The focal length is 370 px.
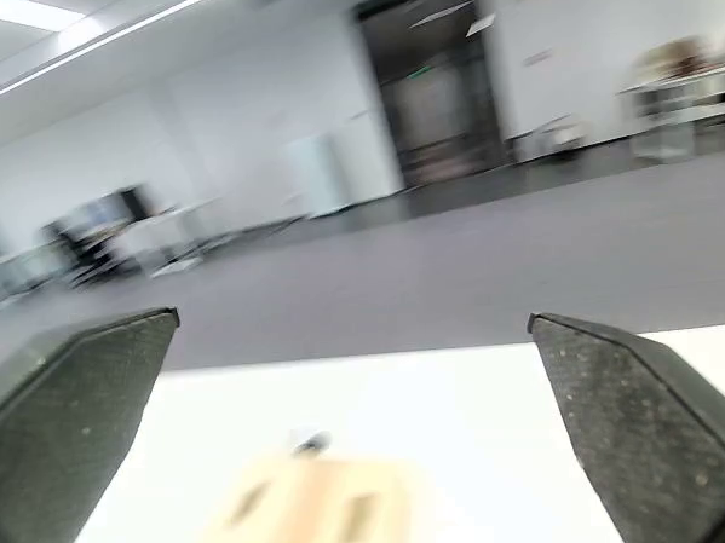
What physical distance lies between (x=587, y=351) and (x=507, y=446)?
0.789ft

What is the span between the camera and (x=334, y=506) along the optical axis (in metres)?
0.257

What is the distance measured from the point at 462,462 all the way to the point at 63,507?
26.7 centimetres

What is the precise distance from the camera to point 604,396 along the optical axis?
2.60 inches

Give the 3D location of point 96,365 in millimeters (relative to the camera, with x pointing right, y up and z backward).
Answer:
(-47, -17, -63)

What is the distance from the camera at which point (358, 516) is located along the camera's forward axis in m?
0.245

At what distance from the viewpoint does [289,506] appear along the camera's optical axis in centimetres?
26.5

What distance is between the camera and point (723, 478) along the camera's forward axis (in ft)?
0.141

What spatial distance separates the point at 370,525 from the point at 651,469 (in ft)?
0.767

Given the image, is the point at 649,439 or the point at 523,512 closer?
the point at 649,439

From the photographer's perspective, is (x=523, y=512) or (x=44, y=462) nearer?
(x=44, y=462)

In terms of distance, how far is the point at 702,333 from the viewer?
0.330 metres

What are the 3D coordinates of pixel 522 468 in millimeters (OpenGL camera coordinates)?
(112, -138, -251)

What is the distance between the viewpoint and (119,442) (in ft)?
0.225

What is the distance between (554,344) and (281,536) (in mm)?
253

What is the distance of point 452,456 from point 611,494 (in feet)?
0.769

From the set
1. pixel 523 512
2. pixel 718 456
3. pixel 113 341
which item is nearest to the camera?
pixel 718 456

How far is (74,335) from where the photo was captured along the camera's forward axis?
0.201ft

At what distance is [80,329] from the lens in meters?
0.064

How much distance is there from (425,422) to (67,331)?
0.296 meters

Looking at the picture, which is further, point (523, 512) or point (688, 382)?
point (523, 512)

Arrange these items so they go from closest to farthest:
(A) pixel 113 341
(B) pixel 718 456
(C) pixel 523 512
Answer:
(B) pixel 718 456, (A) pixel 113 341, (C) pixel 523 512

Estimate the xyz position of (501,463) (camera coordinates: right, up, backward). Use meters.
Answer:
(0.100, -0.139, -0.259)
